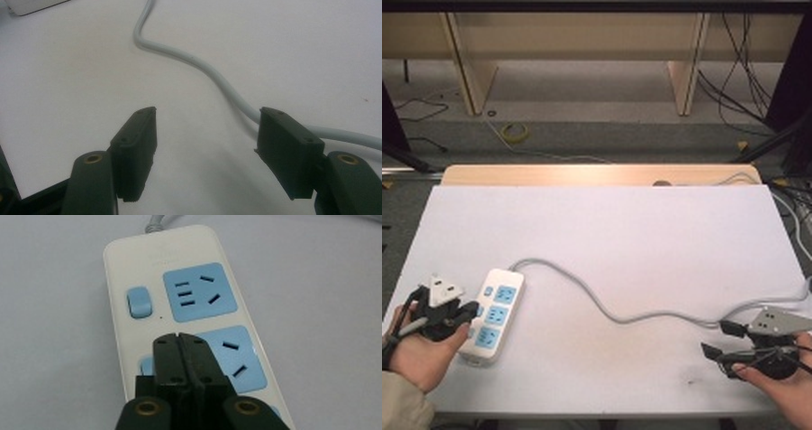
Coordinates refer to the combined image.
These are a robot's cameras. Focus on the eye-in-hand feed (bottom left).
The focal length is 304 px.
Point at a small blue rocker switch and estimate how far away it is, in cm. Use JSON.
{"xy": [137, 303], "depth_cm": 16.0}
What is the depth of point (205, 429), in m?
0.078
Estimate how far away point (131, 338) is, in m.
0.153
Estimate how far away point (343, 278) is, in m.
0.199
